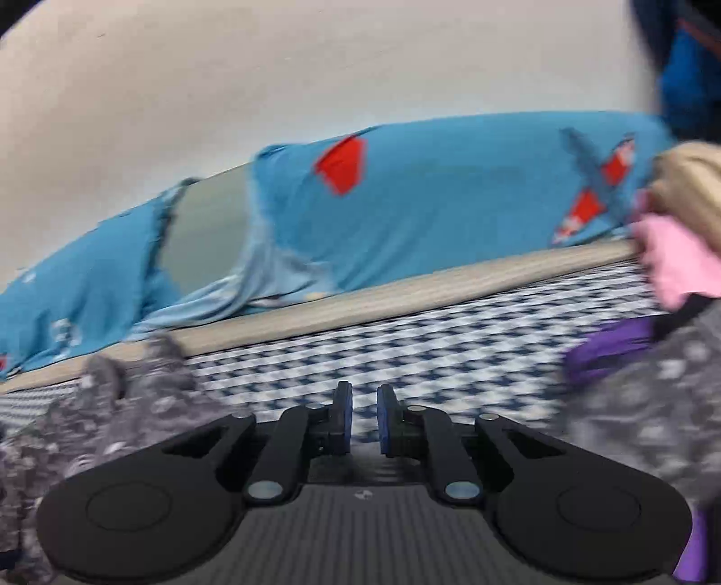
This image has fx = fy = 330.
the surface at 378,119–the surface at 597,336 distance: 0.326 metres
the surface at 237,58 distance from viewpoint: 0.305 metres
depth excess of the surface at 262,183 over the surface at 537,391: 0.110 metres
